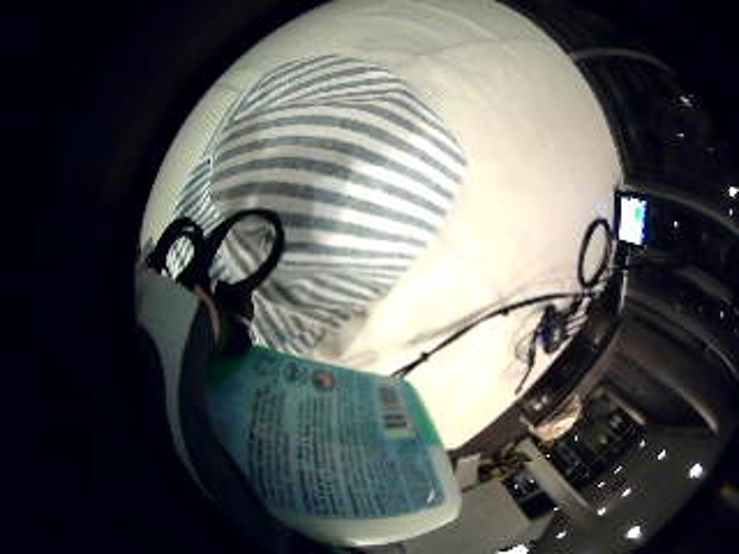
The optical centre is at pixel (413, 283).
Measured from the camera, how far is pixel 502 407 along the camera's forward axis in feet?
1.261

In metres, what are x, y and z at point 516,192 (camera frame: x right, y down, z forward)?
(0.122, -0.108, 0.173)

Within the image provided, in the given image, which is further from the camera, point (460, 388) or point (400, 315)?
point (460, 388)

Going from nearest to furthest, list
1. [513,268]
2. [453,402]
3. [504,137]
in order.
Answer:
[504,137], [513,268], [453,402]

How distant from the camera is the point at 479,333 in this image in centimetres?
23.7

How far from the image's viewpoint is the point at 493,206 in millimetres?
173

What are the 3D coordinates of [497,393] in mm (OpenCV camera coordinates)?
(194, 255, 332)

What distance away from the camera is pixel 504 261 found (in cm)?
20.2

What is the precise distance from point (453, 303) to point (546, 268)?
6.47 inches

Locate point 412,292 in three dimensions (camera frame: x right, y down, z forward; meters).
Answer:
(-0.001, 0.009, 0.183)

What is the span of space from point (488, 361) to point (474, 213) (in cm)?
24.0

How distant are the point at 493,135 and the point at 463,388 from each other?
384 mm

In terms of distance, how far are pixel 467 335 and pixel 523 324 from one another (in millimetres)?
115

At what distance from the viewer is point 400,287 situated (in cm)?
17.8

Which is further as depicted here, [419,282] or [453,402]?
[453,402]

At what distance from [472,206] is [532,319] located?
0.229 m

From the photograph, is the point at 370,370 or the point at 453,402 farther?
the point at 453,402

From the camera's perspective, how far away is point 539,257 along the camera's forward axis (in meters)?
0.215

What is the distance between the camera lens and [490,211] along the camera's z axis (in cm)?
17.4

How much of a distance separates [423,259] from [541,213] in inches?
7.03

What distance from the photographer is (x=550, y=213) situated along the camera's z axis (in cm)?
19.4

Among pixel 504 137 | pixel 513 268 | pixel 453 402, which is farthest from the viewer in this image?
pixel 453 402

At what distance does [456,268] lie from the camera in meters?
0.187
